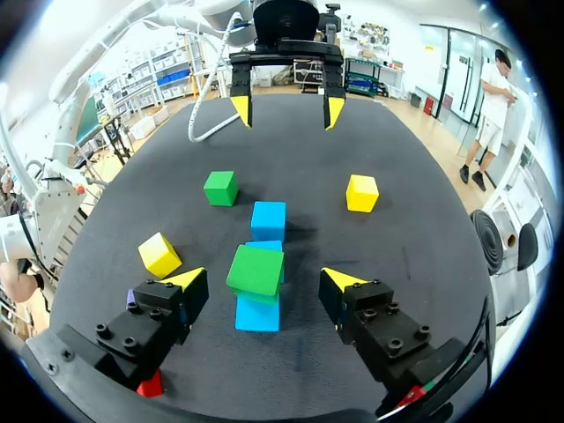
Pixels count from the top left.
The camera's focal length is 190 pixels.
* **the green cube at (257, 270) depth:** 10.5 centimeters
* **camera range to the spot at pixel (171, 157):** 31.1 centimeters
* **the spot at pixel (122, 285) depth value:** 15.0 centimeters
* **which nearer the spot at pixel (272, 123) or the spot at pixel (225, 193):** the spot at pixel (225, 193)
